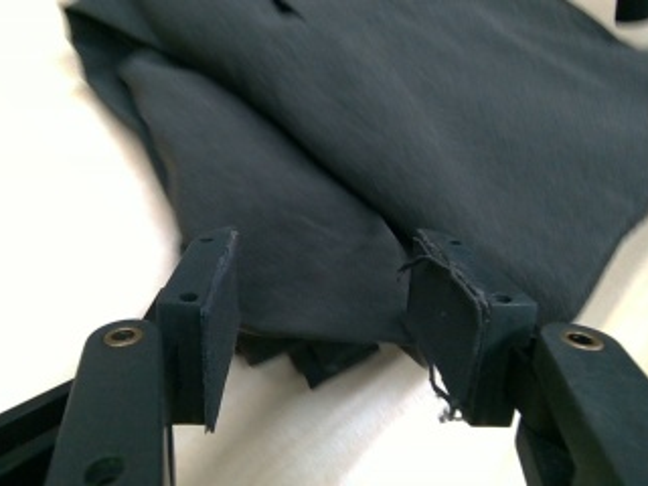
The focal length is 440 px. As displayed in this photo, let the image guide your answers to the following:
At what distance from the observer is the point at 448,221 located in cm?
14.3

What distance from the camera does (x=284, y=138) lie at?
0.492ft

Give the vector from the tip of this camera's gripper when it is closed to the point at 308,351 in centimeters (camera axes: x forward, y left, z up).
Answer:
(3.3, 0.6, -2.9)

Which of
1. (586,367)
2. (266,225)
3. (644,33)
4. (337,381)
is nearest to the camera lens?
(586,367)

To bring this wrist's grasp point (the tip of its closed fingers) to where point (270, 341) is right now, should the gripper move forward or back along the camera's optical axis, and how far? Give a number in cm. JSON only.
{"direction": "forward", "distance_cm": 2.8}

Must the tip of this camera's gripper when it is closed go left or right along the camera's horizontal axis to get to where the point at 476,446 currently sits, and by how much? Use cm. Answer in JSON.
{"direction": "right", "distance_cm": 5.1}

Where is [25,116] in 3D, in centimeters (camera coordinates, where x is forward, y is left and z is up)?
(17.3, 12.4, 5.3)

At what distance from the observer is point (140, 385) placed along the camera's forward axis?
0.193 feet

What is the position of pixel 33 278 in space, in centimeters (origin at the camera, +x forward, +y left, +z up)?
(14.2, 9.9, -1.2)

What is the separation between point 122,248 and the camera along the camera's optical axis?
15.6cm

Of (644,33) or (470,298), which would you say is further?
(644,33)

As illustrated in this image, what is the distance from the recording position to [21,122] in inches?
6.72

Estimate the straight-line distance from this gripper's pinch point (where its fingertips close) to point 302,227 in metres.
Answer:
0.021

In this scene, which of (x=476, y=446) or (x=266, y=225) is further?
(x=476, y=446)

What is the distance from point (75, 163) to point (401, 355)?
147 millimetres

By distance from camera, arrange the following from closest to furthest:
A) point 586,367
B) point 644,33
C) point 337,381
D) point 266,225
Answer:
point 586,367 → point 266,225 → point 337,381 → point 644,33

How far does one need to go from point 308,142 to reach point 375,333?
0.209 feet

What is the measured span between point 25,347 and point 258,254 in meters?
0.082

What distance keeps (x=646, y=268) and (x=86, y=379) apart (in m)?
0.251

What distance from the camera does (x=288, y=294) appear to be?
11.7cm

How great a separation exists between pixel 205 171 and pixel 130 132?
0.229ft

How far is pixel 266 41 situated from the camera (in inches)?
5.79

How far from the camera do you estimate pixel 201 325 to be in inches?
2.83

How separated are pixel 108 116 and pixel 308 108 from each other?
0.327 ft

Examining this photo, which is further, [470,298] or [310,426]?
[310,426]

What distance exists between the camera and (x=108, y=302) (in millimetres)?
145

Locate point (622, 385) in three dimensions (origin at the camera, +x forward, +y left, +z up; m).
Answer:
(0.063, -0.041, -0.020)
